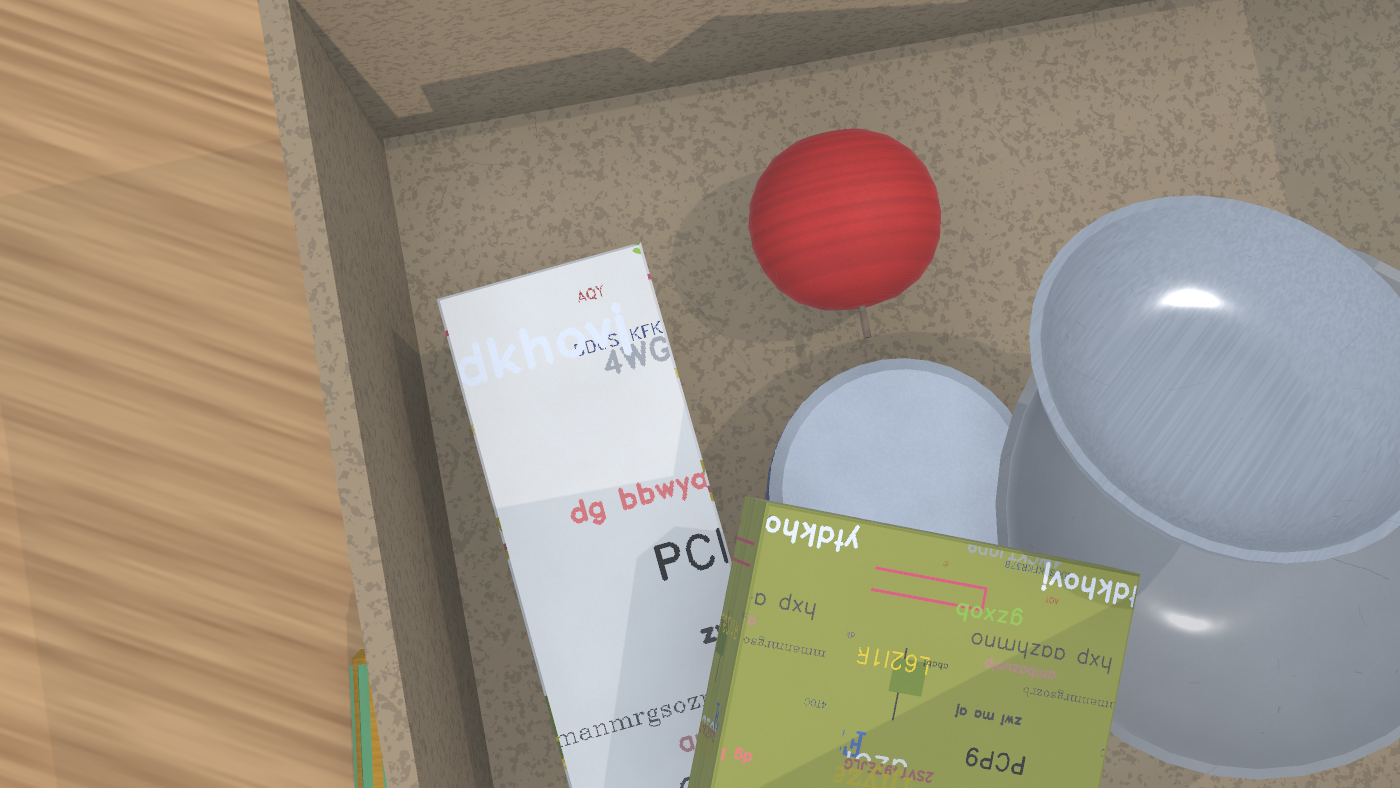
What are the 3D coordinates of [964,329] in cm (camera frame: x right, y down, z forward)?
(8.8, -2.1, 69.9)

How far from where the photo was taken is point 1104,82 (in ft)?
2.323

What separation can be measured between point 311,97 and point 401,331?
0.122 metres

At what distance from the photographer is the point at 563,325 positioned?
606 millimetres

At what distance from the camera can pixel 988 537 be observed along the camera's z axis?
656 millimetres

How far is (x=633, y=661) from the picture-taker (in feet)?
1.952

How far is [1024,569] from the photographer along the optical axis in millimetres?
562

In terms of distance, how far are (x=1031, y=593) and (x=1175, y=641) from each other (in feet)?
0.301

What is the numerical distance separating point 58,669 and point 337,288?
0.228m

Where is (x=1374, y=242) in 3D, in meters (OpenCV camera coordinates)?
(0.226, -0.051, 0.702)

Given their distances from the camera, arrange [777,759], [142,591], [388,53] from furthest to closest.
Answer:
1. [142,591]
2. [388,53]
3. [777,759]

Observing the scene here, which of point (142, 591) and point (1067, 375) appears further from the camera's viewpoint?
point (142, 591)

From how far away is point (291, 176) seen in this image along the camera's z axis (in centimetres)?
53.4

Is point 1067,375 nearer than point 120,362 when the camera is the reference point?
Yes

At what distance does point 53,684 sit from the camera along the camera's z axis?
68.8cm

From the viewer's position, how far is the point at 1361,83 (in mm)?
708

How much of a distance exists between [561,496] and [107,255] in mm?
205
